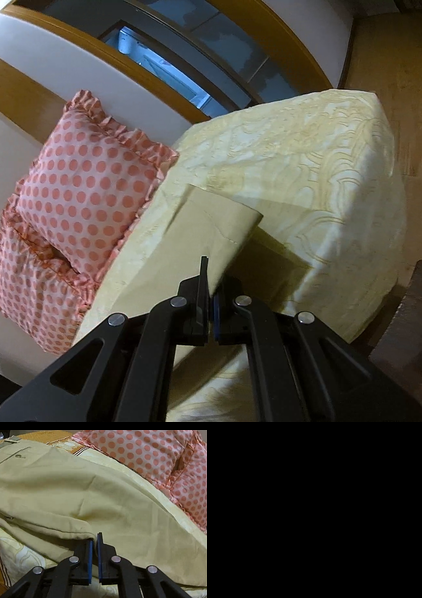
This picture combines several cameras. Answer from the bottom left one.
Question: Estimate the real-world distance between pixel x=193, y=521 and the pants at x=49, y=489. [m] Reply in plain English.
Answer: Estimated: 0.677 m.

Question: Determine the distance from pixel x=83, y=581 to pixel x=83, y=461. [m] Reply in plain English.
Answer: Estimated: 0.232 m.

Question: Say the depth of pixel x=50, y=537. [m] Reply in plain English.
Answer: 0.111 m.

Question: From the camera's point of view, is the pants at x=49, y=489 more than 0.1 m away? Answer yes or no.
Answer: yes

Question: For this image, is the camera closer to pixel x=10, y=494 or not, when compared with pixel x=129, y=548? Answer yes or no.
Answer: yes

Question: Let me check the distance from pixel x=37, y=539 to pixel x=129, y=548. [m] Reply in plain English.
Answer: The distance is about 0.120 m.

